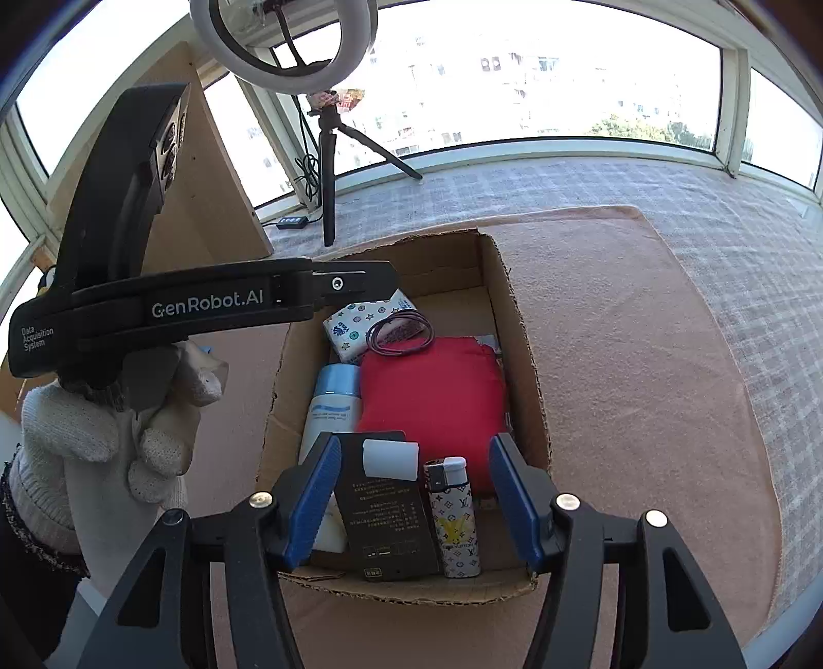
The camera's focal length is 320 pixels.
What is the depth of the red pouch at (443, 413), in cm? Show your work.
Actual size ≈ 8.9 cm
Edges: (363, 408), (504, 417)
Size in pixels = √((504 − 363)² + (417 − 408)²) = 141 px
Distance from the camera = focal length × actual size ÷ size in pixels = 320 × 8.9 ÷ 141 = 20.2 cm
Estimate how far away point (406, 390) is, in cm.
20.3
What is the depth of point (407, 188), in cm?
45.8
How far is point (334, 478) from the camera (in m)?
0.11
